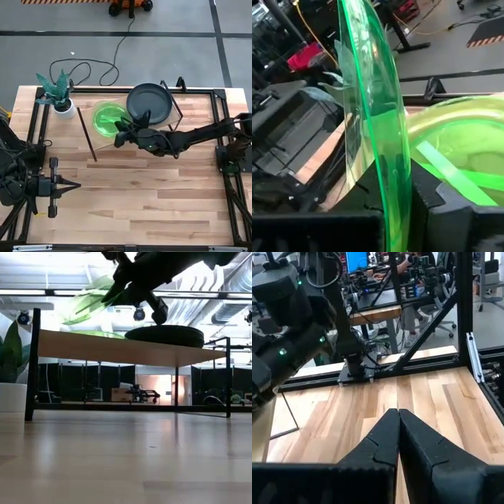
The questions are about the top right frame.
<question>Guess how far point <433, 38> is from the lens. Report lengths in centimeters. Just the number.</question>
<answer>318.0</answer>
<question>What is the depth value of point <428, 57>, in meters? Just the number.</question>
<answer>2.859</answer>
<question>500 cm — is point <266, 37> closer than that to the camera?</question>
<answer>yes</answer>
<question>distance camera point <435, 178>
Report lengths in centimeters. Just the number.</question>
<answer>8.0</answer>
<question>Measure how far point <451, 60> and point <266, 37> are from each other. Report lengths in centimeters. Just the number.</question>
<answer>240.9</answer>
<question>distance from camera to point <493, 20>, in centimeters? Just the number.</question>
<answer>265.7</answer>
